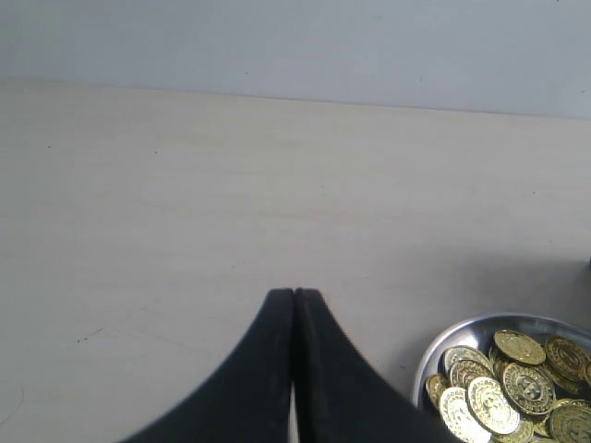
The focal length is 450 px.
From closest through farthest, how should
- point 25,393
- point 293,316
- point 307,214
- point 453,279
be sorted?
1. point 293,316
2. point 25,393
3. point 453,279
4. point 307,214

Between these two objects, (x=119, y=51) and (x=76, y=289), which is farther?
(x=119, y=51)

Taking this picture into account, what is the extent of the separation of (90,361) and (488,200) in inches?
15.86

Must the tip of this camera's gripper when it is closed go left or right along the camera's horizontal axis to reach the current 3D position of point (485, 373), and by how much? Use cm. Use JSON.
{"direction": "right", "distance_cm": 12.3}

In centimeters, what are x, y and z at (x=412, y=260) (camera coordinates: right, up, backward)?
(10.4, -5.3, -39.9)

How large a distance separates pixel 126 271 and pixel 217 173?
16.1cm

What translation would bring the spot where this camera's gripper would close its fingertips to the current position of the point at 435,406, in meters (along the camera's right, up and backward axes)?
(0.083, -0.091, -0.154)

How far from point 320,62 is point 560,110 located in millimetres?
379

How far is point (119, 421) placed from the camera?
26.7cm

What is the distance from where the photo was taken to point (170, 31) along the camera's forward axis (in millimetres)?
616

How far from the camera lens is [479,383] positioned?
292 millimetres

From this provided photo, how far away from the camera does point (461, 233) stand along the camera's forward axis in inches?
17.23

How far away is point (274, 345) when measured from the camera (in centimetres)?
8.7

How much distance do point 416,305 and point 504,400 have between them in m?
0.09

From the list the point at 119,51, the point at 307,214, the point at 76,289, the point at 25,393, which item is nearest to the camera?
the point at 25,393

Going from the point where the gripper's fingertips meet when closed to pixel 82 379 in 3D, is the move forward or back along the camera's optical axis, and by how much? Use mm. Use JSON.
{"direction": "forward", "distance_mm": 166}

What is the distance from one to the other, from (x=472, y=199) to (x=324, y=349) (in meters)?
0.44

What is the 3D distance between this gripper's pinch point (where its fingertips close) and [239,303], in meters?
0.23

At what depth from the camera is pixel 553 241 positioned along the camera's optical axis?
439mm

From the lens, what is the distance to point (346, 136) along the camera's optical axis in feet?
1.92

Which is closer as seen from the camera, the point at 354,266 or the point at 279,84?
the point at 354,266

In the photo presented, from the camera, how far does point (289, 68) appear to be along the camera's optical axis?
0.65 m

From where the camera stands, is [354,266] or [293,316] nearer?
[293,316]

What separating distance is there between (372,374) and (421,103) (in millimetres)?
661

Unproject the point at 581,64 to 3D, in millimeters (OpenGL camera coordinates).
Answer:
(414, 197, -661)

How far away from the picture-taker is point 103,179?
463mm

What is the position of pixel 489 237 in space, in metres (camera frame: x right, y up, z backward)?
(0.187, -0.035, -0.436)
